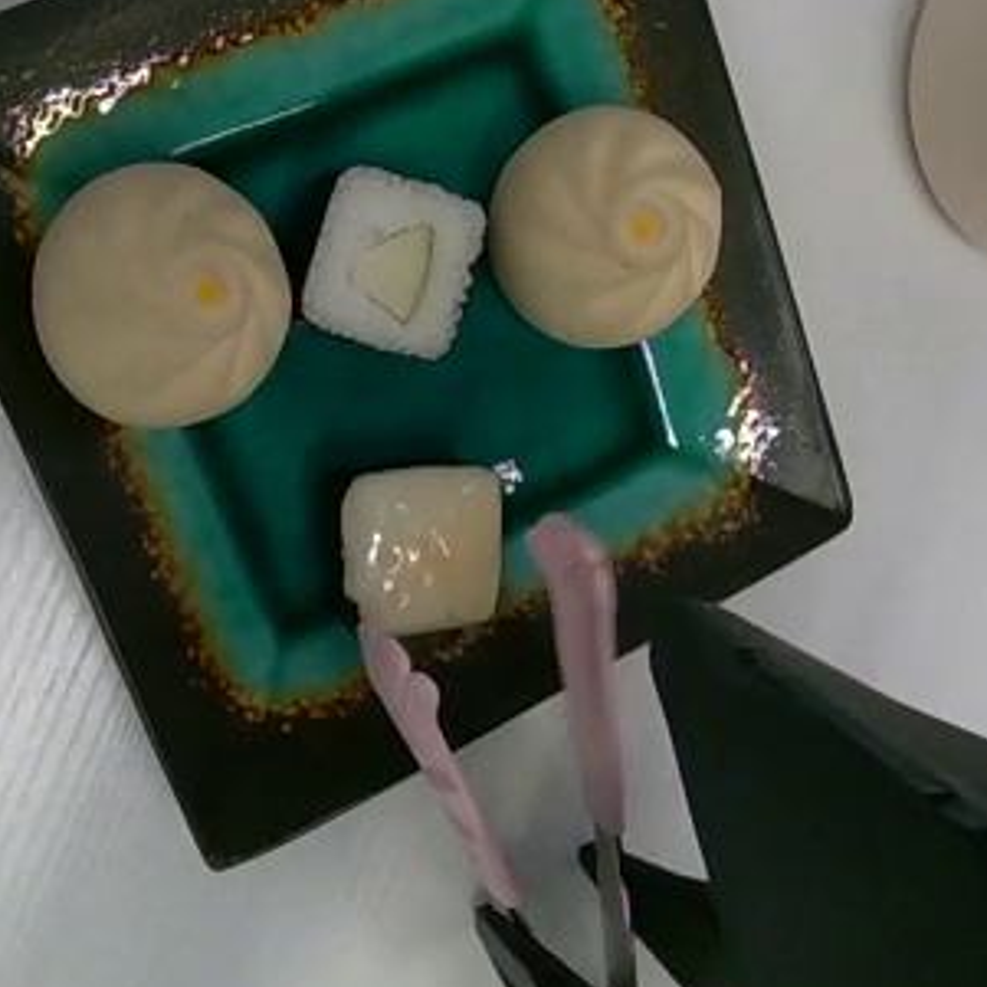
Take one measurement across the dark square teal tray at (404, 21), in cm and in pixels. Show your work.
Real span: about 20.1 cm
Edge pixels: (37, 471), (753, 169)
Span in pixels = sqrt((753 - 37)^2 + (471 - 169)^2) = 777 px
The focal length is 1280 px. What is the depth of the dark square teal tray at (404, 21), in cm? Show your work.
Depth = focal length * real span / span in pixels = 1280 * 20.1 / 777 = 33.1 cm
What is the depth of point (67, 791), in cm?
32.7
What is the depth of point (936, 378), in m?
0.396
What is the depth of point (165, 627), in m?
0.310
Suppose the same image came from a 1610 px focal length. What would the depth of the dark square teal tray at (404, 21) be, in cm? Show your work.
Depth = focal length * real span / span in pixels = 1610 * 20.1 / 777 = 41.6 cm
